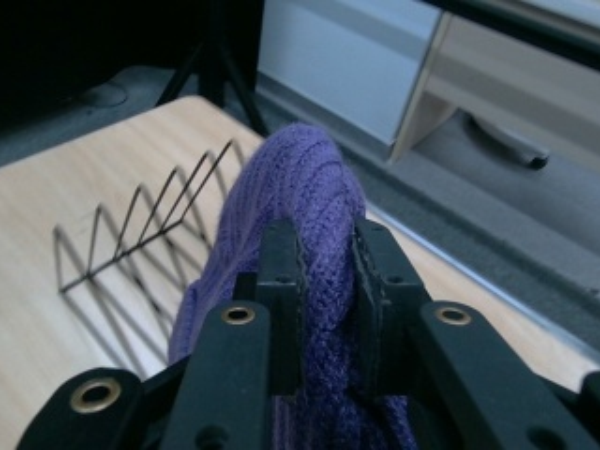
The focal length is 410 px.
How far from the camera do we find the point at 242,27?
5.148 feet

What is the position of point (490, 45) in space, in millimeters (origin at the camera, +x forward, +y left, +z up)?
(1188, -550, 518)

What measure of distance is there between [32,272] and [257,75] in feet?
5.30

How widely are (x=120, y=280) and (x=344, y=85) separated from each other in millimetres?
1342

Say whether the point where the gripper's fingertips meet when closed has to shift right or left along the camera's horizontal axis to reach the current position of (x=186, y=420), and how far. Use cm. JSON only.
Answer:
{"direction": "left", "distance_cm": 1.9}

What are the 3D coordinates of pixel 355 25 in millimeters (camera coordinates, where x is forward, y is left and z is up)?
(1414, -191, 693)

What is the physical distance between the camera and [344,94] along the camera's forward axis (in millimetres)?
1603

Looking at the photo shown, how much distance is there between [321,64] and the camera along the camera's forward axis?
1595 millimetres

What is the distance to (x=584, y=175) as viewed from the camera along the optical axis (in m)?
1.70

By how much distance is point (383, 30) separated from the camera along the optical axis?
1.36 metres

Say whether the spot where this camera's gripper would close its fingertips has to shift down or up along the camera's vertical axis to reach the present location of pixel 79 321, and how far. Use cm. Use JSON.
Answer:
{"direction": "down", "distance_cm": 8.8}

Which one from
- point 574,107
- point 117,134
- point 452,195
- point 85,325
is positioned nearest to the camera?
point 85,325

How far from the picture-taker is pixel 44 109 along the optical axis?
152.9cm

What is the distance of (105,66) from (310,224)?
5.987 ft

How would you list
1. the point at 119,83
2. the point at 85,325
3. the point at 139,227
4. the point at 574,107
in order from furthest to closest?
1. the point at 119,83
2. the point at 574,107
3. the point at 139,227
4. the point at 85,325

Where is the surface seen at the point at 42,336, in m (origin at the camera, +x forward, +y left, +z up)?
(0.383, 0.250, -0.108)

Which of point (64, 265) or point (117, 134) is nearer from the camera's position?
point (64, 265)

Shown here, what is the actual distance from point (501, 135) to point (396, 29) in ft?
2.18

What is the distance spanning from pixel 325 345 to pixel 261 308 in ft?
0.08

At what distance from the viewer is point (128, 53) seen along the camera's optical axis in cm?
166.0

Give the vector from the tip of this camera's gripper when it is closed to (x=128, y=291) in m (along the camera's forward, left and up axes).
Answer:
(0.316, 0.189, -0.063)

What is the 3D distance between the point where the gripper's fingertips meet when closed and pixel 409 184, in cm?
146.6

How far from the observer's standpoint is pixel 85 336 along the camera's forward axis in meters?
0.39

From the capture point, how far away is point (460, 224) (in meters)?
1.41

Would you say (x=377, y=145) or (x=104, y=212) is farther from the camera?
(x=377, y=145)

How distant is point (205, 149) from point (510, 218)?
1.24 m
